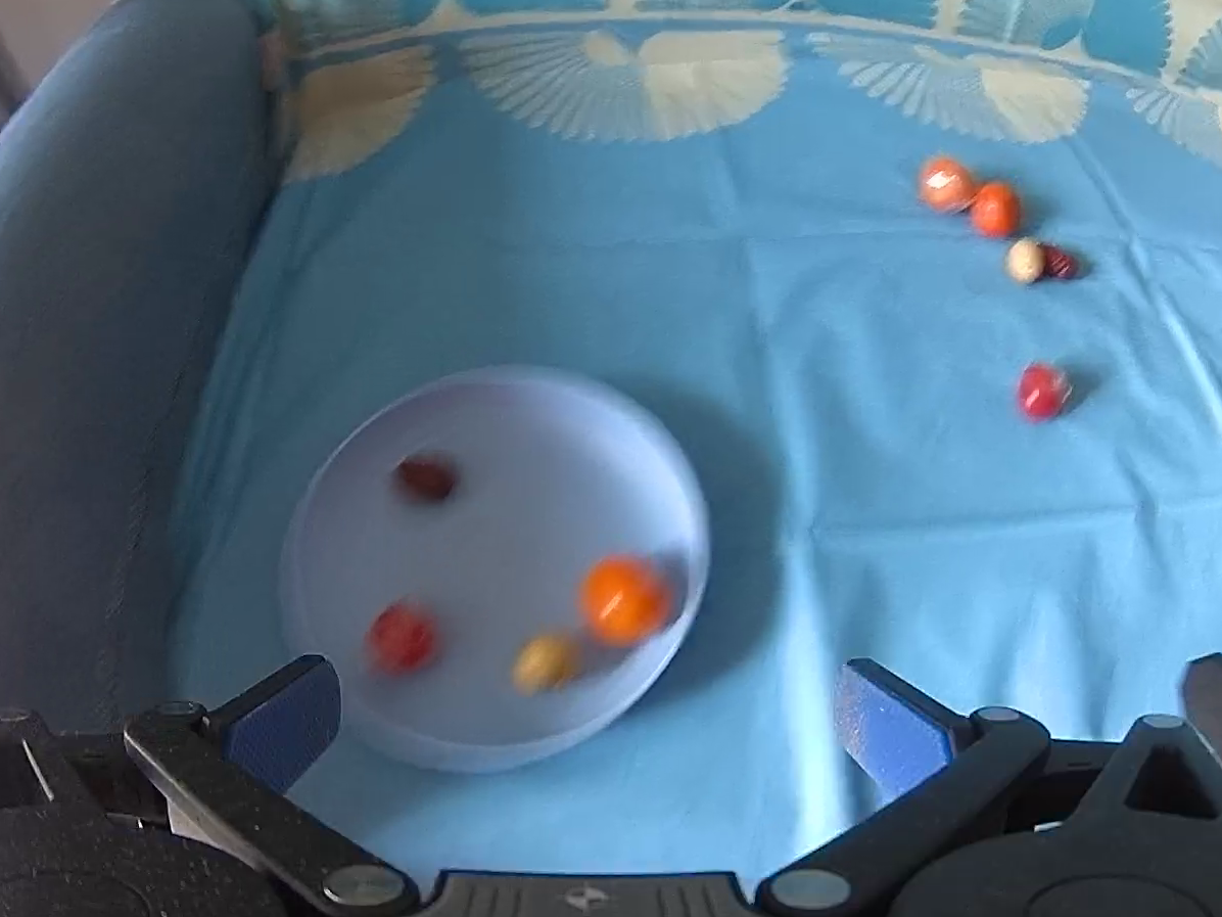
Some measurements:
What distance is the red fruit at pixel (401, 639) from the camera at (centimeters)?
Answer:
32.7 cm
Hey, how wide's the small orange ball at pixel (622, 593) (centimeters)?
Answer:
4.0 cm
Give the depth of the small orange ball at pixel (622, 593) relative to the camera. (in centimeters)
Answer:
32.8 cm
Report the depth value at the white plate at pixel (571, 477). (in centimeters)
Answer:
38.4 cm
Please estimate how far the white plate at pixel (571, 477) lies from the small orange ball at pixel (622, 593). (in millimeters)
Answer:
79 mm
